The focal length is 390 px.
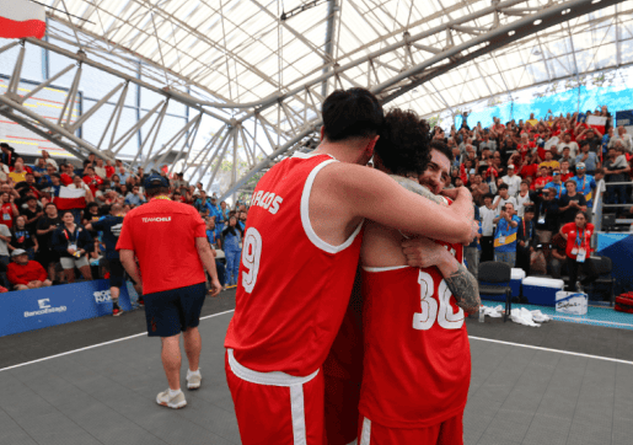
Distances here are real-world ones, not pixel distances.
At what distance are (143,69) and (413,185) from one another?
22.5 meters

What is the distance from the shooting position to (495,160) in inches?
413

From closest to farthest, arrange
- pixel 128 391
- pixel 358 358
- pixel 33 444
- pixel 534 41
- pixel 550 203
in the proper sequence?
pixel 358 358, pixel 33 444, pixel 128 391, pixel 550 203, pixel 534 41

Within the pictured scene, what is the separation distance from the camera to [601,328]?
221 inches

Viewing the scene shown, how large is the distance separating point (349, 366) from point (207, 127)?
34.4m

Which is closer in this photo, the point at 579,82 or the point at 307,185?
the point at 307,185

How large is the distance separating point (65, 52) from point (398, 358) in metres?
15.4

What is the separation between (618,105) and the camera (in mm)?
20602

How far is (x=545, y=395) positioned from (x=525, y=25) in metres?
9.38

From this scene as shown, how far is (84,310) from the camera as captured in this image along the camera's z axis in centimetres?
648

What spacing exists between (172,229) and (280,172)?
6.89 ft

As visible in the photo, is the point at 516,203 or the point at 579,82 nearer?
the point at 516,203

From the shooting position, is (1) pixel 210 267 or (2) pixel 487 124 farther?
(2) pixel 487 124

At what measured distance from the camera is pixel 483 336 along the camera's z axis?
5.30m

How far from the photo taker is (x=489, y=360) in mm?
4295

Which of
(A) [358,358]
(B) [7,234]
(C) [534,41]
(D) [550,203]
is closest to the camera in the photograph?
(A) [358,358]

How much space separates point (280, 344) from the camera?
4.23ft

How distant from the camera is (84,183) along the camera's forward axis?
9.38 m

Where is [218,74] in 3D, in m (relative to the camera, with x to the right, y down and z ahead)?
(-5.04, -7.58, 20.27)

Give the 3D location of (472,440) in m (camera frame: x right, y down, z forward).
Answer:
(1.09, 1.52, 2.74)

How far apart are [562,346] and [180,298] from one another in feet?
14.9

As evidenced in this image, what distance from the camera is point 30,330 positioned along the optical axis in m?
5.79

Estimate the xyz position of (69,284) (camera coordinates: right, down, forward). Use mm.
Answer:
(-3977, 1002, 6324)
